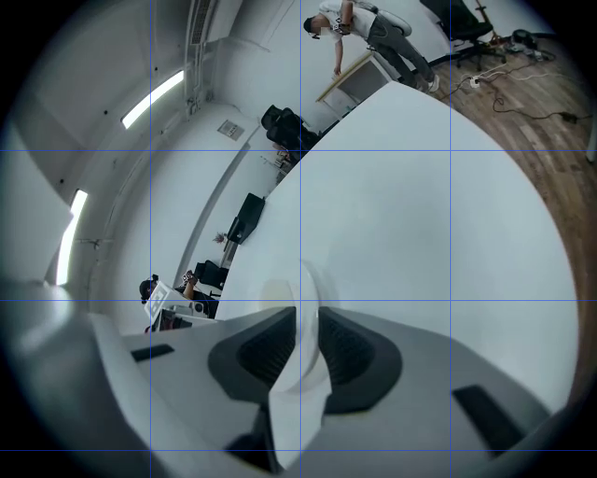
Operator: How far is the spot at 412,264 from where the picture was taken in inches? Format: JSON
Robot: {"answer_in": 2.9}
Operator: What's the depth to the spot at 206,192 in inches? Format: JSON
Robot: {"answer_in": 99.1}
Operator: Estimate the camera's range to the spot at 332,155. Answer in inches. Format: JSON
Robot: {"answer_in": 9.5}
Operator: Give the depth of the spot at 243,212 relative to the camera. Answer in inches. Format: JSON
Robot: {"answer_in": 19.9}
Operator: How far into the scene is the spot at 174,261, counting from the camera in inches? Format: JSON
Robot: {"answer_in": 85.4}
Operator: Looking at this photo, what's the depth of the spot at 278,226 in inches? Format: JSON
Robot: {"answer_in": 12.6}
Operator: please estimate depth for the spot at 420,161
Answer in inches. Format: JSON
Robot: {"answer_in": 3.6}
